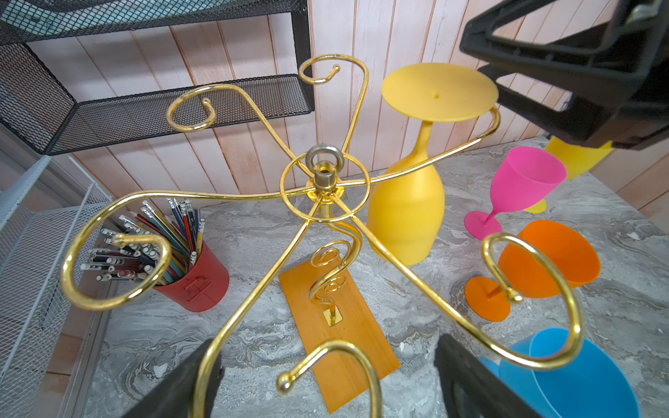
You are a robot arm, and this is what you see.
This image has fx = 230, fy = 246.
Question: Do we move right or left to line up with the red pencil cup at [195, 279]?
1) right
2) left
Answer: 2

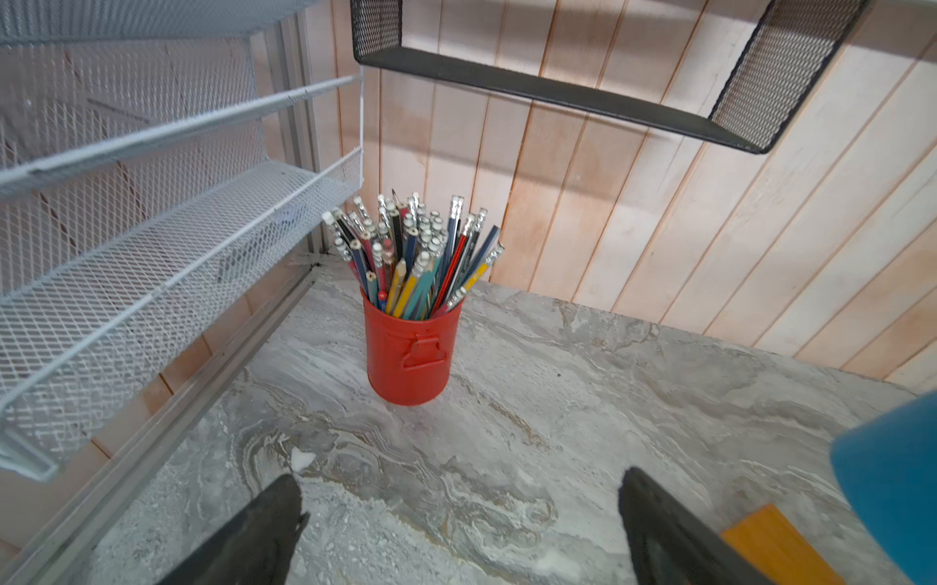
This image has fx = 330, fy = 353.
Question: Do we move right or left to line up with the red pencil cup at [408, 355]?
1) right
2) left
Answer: 2

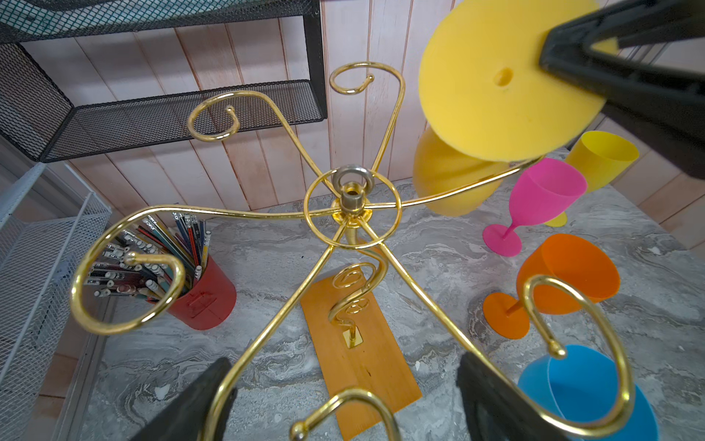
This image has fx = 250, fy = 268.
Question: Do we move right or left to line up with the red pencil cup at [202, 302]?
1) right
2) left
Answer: 2

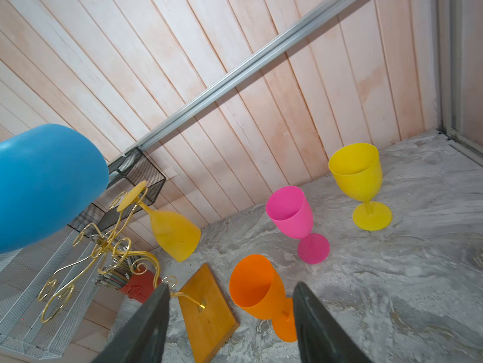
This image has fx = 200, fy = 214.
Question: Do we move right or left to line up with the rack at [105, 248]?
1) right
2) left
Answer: 2

